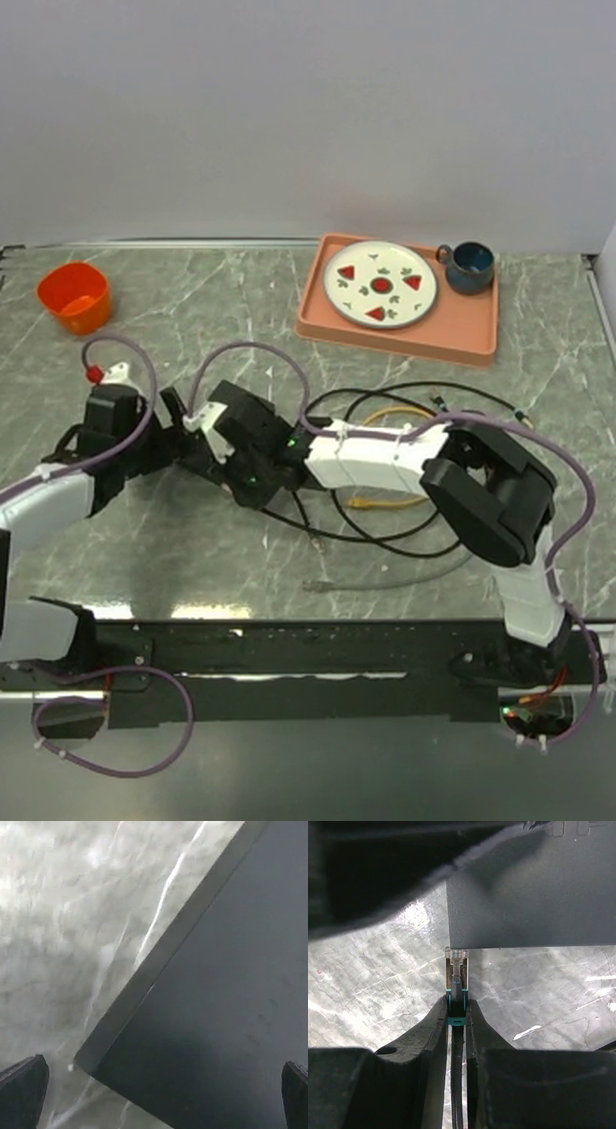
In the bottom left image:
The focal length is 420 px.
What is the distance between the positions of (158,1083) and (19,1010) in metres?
0.058

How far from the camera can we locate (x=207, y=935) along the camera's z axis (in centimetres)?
16.0

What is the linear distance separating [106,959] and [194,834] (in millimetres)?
65

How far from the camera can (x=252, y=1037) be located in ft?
0.559

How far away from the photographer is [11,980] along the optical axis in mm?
157

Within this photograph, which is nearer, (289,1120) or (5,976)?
(289,1120)

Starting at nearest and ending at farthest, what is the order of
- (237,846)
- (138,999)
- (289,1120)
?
(289,1120)
(138,999)
(237,846)

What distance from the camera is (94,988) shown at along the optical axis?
17.0 centimetres

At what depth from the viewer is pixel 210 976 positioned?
161 millimetres

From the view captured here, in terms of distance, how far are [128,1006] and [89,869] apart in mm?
55

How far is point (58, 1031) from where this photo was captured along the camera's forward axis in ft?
0.541

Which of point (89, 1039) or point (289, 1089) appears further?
point (89, 1039)

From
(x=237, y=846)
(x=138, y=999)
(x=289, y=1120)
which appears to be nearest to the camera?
(x=289, y=1120)

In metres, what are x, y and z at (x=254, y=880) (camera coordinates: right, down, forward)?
(0.040, -0.037, 0.167)

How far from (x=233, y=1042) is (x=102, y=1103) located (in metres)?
0.060

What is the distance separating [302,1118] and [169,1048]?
0.182ft

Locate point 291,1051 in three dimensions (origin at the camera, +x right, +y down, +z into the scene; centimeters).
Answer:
(6.0, 3.3, 17.9)

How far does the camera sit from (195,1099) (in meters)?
0.161

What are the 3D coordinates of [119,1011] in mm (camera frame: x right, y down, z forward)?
(-13, 14, 161)

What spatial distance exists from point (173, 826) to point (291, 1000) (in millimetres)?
88

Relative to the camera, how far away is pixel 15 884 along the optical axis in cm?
15.7

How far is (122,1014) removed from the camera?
156 millimetres

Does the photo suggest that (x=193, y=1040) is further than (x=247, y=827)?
No
